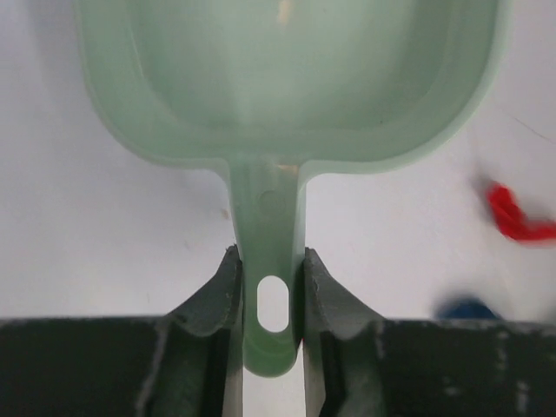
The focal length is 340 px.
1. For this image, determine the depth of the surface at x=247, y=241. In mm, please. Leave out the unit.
124
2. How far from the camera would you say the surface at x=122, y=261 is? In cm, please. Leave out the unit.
21.5
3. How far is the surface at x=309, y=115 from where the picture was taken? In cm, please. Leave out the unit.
14.2
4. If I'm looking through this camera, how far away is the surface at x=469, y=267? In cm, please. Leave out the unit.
20.0
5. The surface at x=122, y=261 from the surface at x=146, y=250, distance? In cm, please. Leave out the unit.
1.9
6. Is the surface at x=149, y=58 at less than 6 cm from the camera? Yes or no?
no
